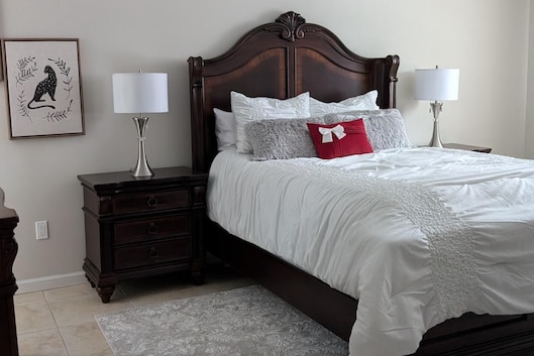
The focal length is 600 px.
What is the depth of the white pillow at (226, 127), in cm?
433.6
